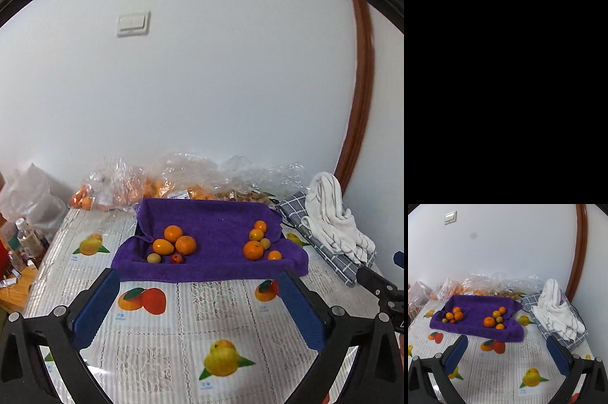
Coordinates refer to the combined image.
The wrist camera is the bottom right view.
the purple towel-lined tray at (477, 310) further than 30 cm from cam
Yes.

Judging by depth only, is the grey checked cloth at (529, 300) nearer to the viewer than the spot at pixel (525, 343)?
No.

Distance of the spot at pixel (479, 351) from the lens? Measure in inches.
10.7 in.

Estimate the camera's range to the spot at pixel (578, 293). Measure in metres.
0.501 m.

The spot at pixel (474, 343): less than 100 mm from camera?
No.

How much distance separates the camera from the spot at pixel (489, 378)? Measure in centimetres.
20.1 cm.

